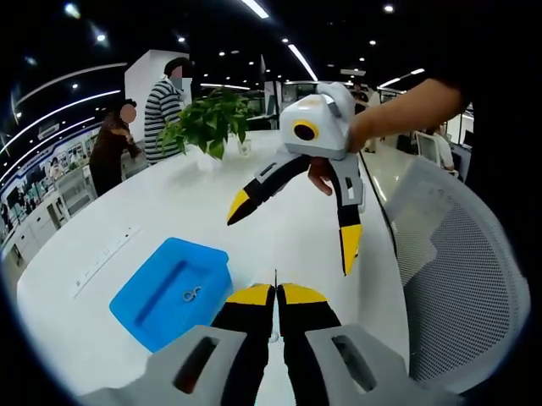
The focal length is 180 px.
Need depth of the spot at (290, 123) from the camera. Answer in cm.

17.1 cm

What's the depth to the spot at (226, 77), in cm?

404.4 cm

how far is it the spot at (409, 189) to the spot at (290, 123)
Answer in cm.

32.4 cm

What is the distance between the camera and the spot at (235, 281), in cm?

24.9 cm

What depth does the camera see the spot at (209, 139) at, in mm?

592 mm

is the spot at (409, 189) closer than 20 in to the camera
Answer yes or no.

Yes

